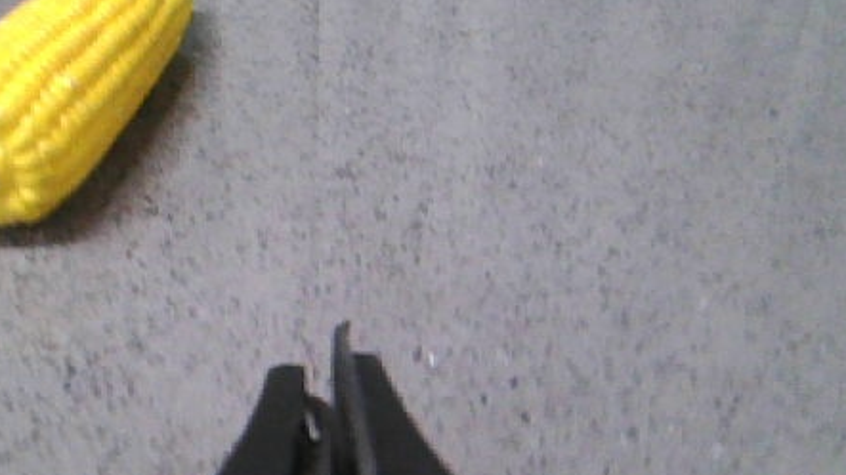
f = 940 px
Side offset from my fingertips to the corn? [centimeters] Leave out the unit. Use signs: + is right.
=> -8.2
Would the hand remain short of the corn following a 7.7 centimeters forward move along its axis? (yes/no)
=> yes
